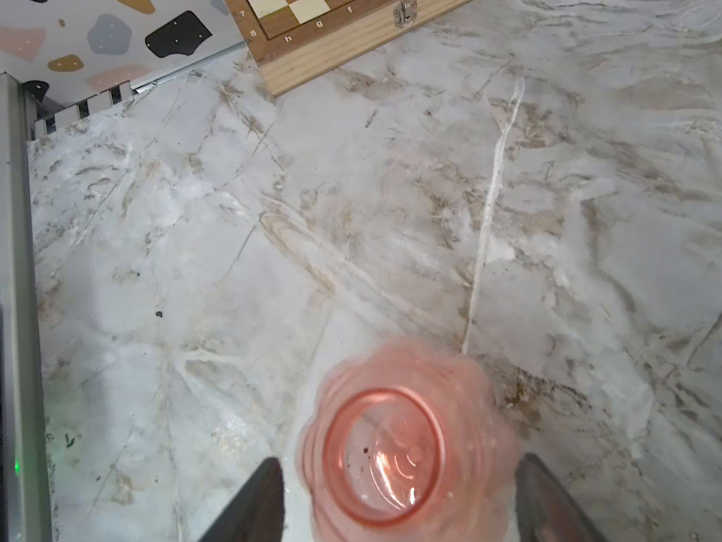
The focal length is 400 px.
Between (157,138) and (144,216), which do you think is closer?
(144,216)

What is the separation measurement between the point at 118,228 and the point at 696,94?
1.346 ft

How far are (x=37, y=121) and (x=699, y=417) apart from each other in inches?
20.94

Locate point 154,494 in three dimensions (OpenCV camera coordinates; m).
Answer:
(-0.105, 0.107, 0.225)

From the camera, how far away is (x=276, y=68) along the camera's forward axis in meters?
0.30

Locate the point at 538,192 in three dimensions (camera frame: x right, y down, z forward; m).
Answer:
(0.115, -0.047, 0.244)

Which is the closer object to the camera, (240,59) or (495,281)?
(495,281)

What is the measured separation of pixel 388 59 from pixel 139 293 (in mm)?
238

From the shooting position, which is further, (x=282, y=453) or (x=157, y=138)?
(x=157, y=138)

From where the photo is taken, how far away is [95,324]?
27.0cm

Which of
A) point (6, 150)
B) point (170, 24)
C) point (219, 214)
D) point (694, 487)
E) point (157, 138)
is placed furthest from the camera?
point (170, 24)

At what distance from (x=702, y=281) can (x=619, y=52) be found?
17.1cm

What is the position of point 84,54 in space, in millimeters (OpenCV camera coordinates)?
(-255, -189, 392)

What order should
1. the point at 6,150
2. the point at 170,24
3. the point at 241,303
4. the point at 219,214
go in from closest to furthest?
1. the point at 241,303
2. the point at 219,214
3. the point at 6,150
4. the point at 170,24

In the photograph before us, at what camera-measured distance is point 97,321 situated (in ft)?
0.89

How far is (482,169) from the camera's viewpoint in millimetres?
257

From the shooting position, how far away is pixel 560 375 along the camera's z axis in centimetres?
20.4

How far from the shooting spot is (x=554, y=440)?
0.639ft

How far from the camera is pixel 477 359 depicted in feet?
0.71

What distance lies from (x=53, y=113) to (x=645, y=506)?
1.669 ft

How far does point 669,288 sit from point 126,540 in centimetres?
31.1

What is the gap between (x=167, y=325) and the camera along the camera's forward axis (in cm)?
26.0

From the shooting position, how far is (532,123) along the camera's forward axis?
263 mm
